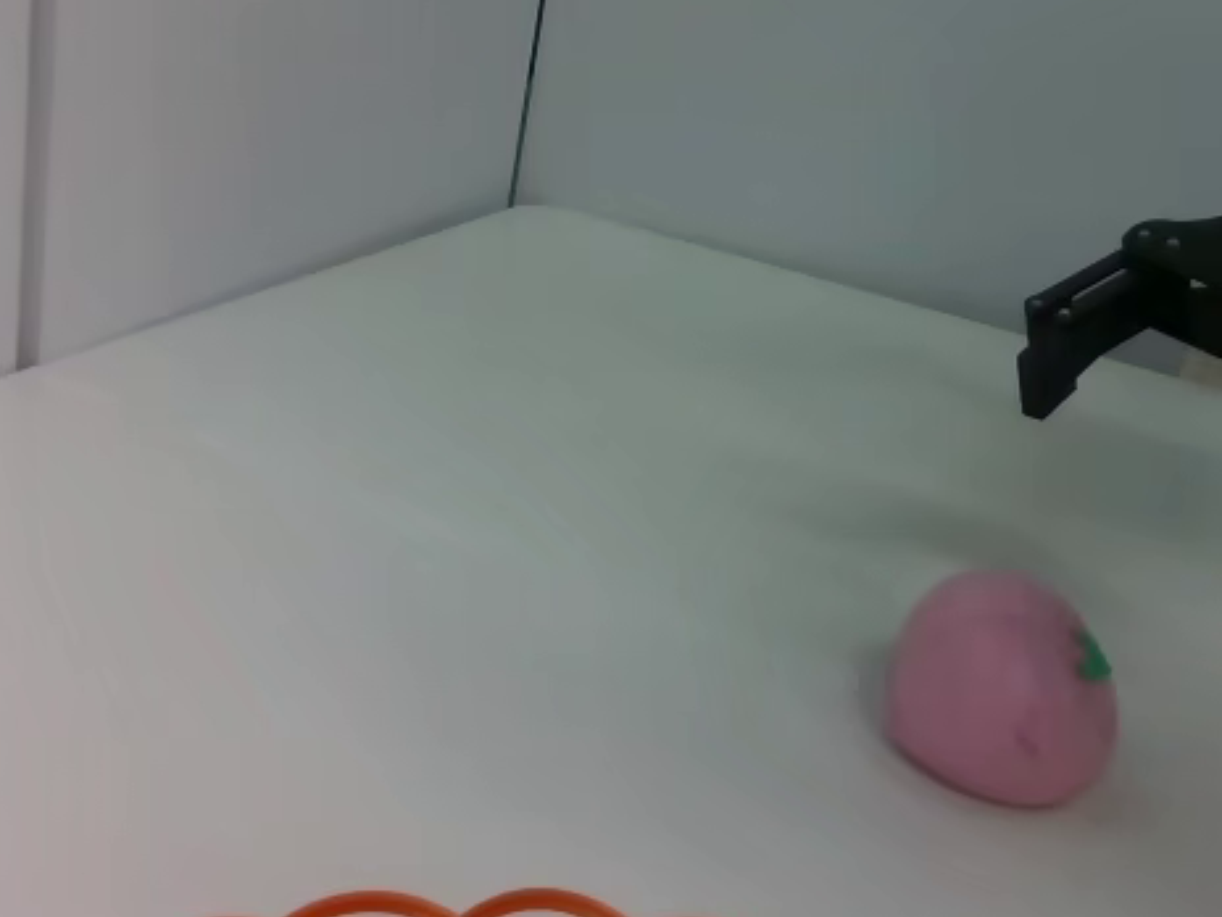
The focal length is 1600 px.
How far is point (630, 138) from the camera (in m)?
0.868
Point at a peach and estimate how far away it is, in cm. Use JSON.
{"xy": [1004, 691], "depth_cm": 39.6}
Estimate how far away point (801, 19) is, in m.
0.819
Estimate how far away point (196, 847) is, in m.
0.349
